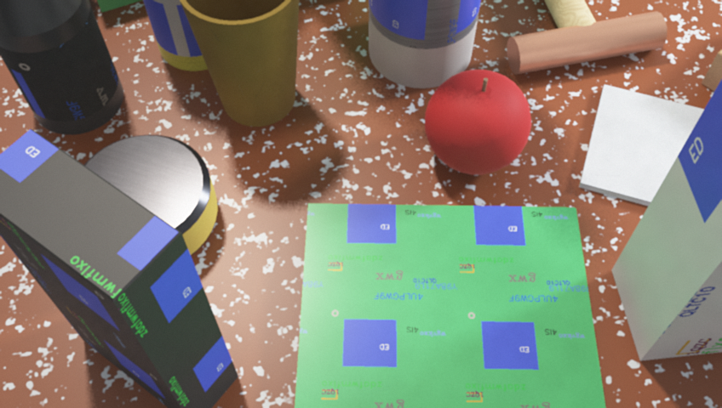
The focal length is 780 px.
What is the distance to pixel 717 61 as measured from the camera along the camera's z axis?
537 millimetres

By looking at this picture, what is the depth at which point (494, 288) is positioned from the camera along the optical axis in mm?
462

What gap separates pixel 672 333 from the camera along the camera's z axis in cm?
41.7

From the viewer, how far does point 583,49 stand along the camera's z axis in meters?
0.551

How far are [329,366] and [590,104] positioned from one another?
0.266 m

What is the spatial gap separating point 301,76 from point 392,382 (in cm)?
24.0

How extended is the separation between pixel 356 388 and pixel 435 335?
0.055m

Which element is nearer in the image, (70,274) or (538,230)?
(70,274)

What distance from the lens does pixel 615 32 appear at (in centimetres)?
55.3

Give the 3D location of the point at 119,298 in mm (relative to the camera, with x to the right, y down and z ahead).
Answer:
(-90, 36, 294)

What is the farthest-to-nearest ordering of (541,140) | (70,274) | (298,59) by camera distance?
1. (298,59)
2. (541,140)
3. (70,274)

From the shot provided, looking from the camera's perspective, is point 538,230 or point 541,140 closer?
point 538,230

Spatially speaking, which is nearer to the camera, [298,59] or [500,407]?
[500,407]

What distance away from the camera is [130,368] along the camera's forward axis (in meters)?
0.410

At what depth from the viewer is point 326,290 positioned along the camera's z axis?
0.462 m

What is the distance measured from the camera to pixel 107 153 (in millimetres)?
486

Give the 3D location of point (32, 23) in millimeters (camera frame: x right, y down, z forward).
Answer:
(-191, -105, 456)

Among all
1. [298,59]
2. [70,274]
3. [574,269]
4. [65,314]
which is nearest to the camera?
[70,274]

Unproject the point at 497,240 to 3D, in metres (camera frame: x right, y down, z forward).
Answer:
(0.084, 0.023, 0.479)

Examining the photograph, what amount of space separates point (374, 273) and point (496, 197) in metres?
0.101

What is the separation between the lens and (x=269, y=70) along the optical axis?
490 millimetres

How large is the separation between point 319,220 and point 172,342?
0.158 m

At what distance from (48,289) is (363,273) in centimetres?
17.6
